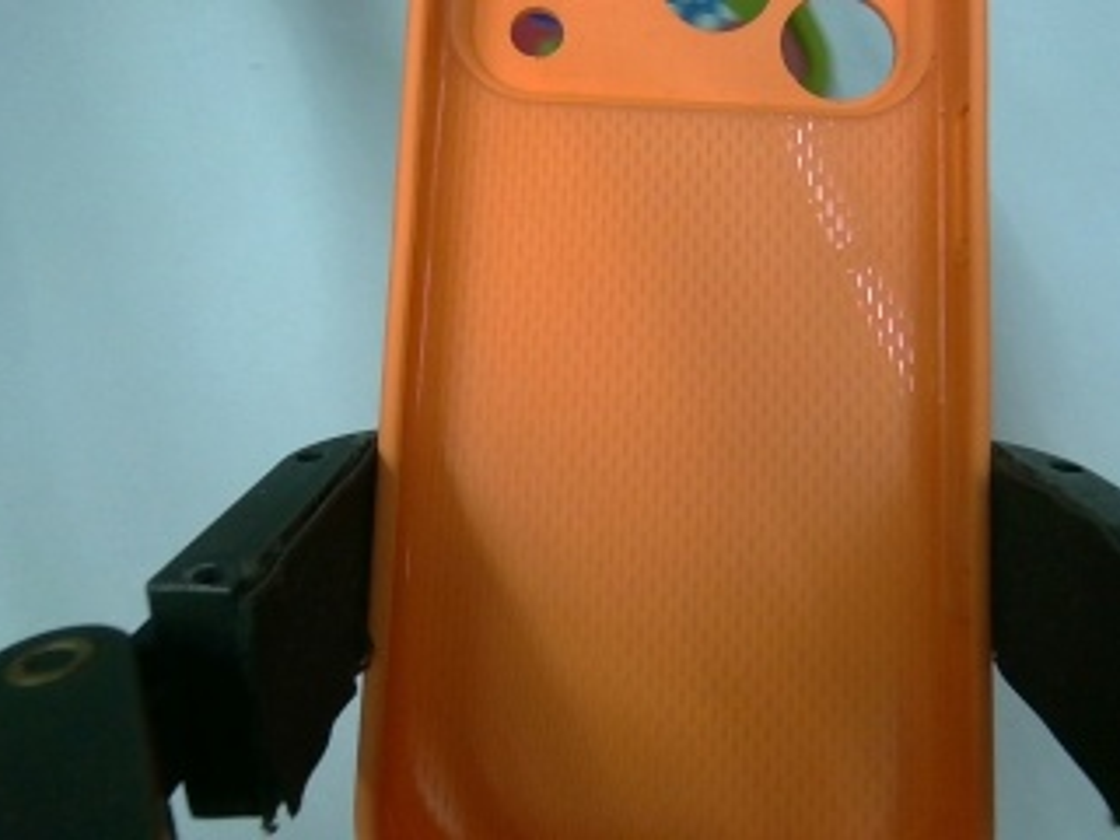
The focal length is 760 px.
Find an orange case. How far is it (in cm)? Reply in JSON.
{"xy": [684, 656], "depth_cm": 8.5}
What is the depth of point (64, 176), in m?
0.174
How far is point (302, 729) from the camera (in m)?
0.067
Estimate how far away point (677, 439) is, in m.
0.088
